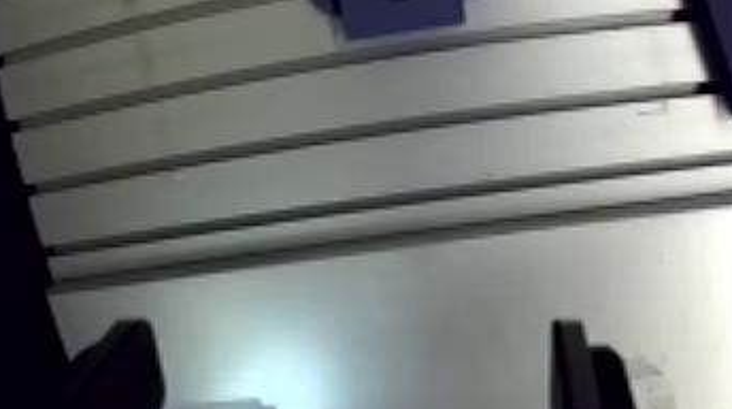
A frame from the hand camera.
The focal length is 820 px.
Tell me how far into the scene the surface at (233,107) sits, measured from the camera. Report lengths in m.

0.548 metres

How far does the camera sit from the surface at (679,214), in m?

0.519 metres

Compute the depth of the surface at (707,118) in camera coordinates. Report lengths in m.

0.506 metres

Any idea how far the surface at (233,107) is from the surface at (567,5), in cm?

23.0 centimetres

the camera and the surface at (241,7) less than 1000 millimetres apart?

yes

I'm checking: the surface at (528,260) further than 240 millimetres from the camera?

yes

